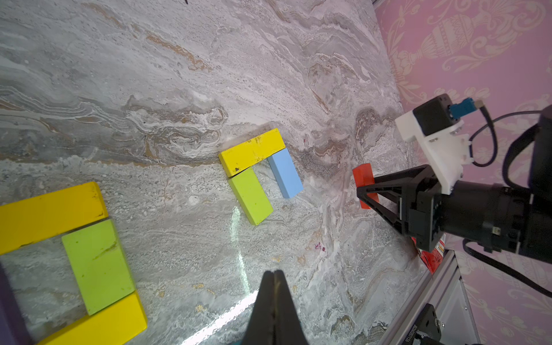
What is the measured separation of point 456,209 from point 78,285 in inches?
13.34

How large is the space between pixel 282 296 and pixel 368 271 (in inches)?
13.37

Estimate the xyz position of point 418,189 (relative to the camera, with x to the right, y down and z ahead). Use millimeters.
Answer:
(161, 20, 214)

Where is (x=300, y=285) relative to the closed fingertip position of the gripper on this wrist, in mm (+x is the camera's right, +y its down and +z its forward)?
(37, 98, 170)

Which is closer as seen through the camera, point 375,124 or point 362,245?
point 362,245

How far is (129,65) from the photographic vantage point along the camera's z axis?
7.79 inches

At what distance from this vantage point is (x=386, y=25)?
571 mm

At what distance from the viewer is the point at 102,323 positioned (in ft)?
0.484

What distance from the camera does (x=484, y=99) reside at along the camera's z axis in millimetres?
450

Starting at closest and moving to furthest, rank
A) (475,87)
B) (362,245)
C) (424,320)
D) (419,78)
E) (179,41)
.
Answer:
(179,41), (362,245), (424,320), (475,87), (419,78)

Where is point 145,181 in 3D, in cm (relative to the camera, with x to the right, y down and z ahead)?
(-12.5, 1.1, 19.0)

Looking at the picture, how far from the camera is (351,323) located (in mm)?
304

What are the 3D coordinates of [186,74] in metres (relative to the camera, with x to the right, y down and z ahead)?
(-0.103, -0.105, 0.227)

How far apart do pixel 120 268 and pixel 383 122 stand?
521mm

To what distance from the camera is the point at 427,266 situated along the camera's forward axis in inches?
16.27

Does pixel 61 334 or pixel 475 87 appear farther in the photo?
pixel 475 87

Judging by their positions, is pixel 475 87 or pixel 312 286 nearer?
pixel 312 286

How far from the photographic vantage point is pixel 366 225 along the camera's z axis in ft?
1.193

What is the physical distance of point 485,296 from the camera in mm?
530

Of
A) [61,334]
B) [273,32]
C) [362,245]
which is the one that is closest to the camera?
[61,334]

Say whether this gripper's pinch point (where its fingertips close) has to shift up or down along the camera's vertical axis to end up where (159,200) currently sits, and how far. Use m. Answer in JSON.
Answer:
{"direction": "up", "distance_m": 0.022}

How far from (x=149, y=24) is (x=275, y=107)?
0.173 meters

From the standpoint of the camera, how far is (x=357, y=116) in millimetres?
403

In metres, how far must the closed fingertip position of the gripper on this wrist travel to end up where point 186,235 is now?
0.140

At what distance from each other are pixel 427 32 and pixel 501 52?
159 millimetres

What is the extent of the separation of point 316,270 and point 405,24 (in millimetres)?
648

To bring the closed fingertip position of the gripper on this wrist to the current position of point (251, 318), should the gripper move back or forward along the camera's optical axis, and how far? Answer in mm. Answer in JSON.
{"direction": "back", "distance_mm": 29}
